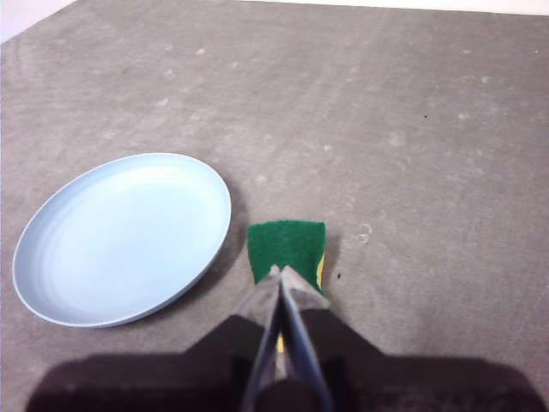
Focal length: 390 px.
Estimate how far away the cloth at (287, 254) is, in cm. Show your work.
Physical span ≈ 6.1 cm
Endpoints: (248, 251), (322, 257)
Span in pixels = √((322 − 248)² + (257 − 251)²) = 74 px
Depth = focal length × physical span / span in pixels = 390 × 6.1 / 74 = 32.1 cm
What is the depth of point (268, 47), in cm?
60.4
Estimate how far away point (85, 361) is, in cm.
5.6
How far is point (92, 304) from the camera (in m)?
0.325
